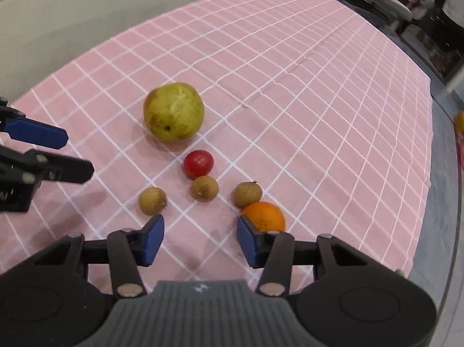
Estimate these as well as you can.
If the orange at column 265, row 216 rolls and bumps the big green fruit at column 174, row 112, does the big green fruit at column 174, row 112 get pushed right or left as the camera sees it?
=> Left.
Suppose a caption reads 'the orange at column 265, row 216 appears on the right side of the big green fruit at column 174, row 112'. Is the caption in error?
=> No.
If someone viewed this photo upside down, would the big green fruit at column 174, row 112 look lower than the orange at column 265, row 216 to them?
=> Yes.
